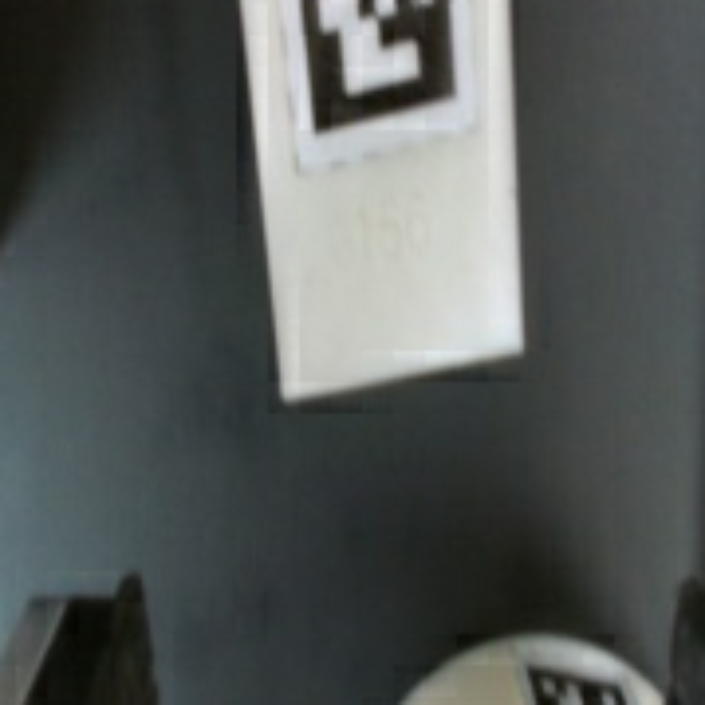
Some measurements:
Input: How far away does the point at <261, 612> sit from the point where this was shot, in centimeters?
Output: 13.4 centimeters, roughly.
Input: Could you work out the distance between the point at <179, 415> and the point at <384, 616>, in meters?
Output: Around 0.049 meters.
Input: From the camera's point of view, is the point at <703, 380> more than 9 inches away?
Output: no
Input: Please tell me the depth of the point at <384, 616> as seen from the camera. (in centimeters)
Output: About 13.4 centimeters from the camera.
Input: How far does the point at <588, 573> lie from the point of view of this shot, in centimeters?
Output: That's 13.3 centimeters.
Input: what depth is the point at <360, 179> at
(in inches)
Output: I'd say 3.4 inches.
